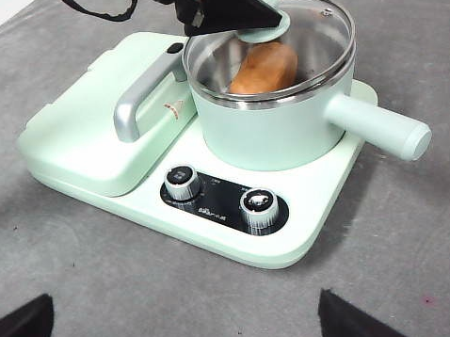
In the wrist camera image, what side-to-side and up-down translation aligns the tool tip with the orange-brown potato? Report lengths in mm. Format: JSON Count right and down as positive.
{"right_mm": 78, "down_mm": -48}
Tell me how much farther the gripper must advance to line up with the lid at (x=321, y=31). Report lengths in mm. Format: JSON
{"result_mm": 341}
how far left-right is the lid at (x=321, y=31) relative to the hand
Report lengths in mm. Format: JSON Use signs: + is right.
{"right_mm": 131}
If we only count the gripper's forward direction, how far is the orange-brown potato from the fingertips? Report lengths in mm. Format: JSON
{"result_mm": 314}
